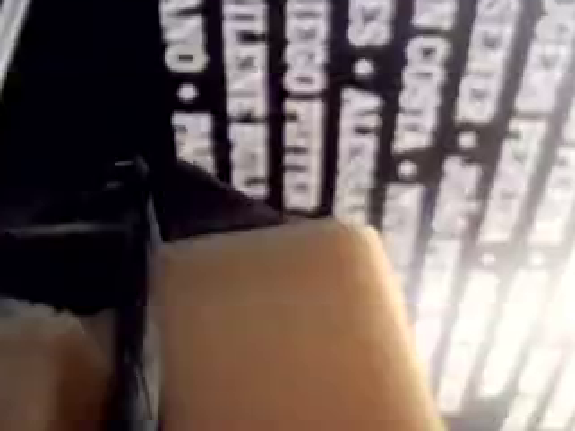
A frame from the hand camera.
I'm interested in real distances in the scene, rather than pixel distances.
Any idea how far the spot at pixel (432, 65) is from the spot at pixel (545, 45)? They're about 8.0cm apart.
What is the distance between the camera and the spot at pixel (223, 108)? I'd estimate 72.7cm.
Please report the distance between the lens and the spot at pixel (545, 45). It's about 65.9cm away.
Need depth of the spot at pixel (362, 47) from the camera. About 67.2cm from the camera.
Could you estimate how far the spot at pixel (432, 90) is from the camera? Its depth is about 69.8cm.
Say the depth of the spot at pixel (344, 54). About 67.9cm from the camera.
